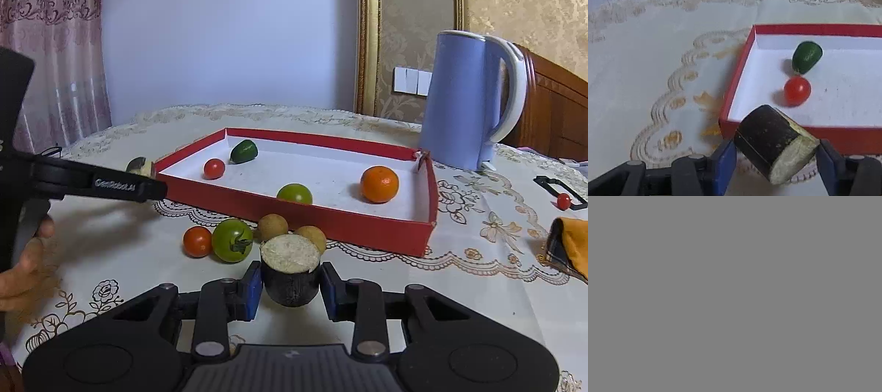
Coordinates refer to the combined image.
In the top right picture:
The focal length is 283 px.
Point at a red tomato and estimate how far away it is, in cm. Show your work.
Pixel: (797, 90)
Edges: (797, 75), (797, 106)
Size in the image = 106 - 75 = 31 px
True size ≈ 3.0 cm
Distance = focal length * true size / size in the image = 283 * 3.0 / 31 = 27.4 cm
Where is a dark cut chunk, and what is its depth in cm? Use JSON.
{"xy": [775, 148], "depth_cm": 13.2}
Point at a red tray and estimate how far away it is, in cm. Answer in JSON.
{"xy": [879, 137], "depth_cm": 19.9}
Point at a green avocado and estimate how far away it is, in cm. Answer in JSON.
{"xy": [805, 56], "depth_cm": 30.5}
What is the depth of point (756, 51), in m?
0.363
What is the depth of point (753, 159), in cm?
13.8
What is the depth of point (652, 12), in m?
0.544
